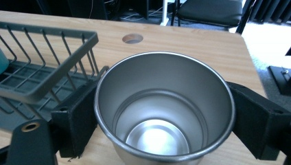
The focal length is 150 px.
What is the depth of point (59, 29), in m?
0.17
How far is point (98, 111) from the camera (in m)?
0.07
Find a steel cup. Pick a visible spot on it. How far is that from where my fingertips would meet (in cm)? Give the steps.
Where the fingertips would meet: at (157, 91), depth ≈ 11.2 cm
Steel cup: at (165, 110), depth ≈ 13.5 cm
Ahead = object depth - fingertip depth = 13.5 - 11.2 = 2.3 cm
Right of the fingertips ≈ 0.9 cm
Down from the fingertips ≈ 1.9 cm
Total distance = sqrt(ahead^2 + right^2 + down^2) = sqrt(2.3^2 + 0.9^2 + 1.9^2) = 3.1 cm
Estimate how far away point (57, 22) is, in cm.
44.1
